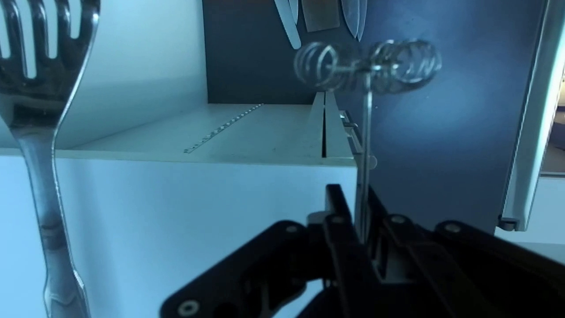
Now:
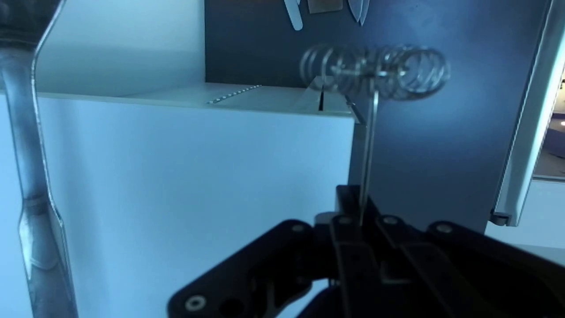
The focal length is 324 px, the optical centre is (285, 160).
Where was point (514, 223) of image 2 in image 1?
[522, 228]
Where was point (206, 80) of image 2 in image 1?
[209, 101]
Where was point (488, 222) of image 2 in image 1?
[496, 228]
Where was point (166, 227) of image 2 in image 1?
[180, 271]
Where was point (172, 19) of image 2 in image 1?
[174, 47]
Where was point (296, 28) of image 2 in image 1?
[295, 47]
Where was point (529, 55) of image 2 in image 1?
[527, 60]
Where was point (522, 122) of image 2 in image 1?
[525, 125]
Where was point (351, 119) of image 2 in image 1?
[354, 167]
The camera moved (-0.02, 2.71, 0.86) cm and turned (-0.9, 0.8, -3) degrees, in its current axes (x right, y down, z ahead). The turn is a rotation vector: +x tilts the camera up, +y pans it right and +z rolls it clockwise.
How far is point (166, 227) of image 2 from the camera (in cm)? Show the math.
Match in image 1: (180, 271)
Lens distortion: small
With the camera's turn undone = (180, 271) rotated by (0.9, -0.8, 3) degrees = (170, 260)
Disparity in y = 260 - 227 = 33 px
Pixels from centre = 260 - 160 = 100 px
Depth = (focal length * move down - pixels from centre * move ahead) / disparity = (324 * 2.71 - 100 * 0.86) / 33 = (878.04 - 86) / 33 = 792.04 / 33 = 24.0 cm
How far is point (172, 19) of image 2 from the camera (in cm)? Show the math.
Match in image 1: (174, 47)
Lens distortion: small
With the camera's turn undone = (174, 47) rotated by (0.9, -0.8, 3) degrees = (175, 35)
Disparity in y = 35 - 19 = 16 px
Pixels from centre = 35 - 160 = -125 px
Depth = (focal length * move down - pixels from centre * move ahead) / disparity = (324 * 2.71 - (-125) * 0.86) / 16 = (878.04 - (-107.5)) / 16 = 985.54 / 16 = 61.6 cm
